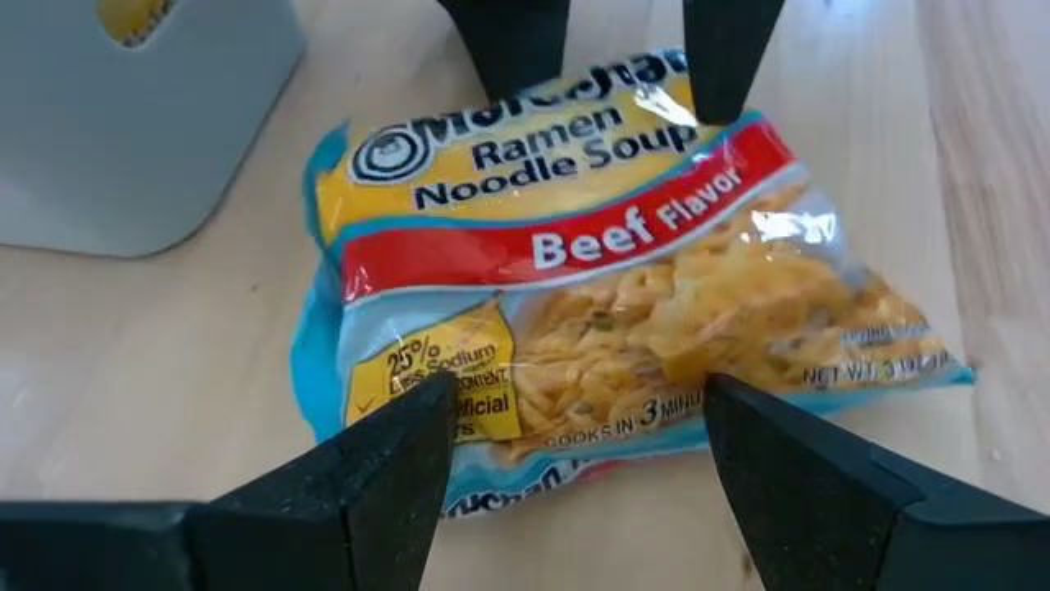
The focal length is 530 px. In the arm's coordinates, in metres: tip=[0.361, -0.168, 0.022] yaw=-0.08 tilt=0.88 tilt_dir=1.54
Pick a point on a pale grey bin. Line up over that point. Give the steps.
Pale grey bin: at (133, 132)
Spot straight below the gripper: (578, 394)
Error right in the image ≈ -0.122 m
Error up in the image ≈ 0.078 m
Image right, in the arm's axes = (cos(yaw), sin(yaw)) = (cos(-0.08), sin(-0.08)) = (0.997, -0.080)
Image up, in the arm's axes = (-sin(yaw), cos(yaw)) = (0.080, 0.997)
Move = error right · image right + error up · image up = -0.122 · (0.997, -0.080) + 0.078 · (0.080, 0.997) = (-0.115, 0.088) m
New position = tip + move = (0.361, -0.168) + (-0.115, 0.088) = (0.246, -0.080) m
Length of the move = √((-0.115)² + 0.088²) = 0.145 m
Already lined up (within 0.02 m)? 0.145 ≥ 0.02, so no
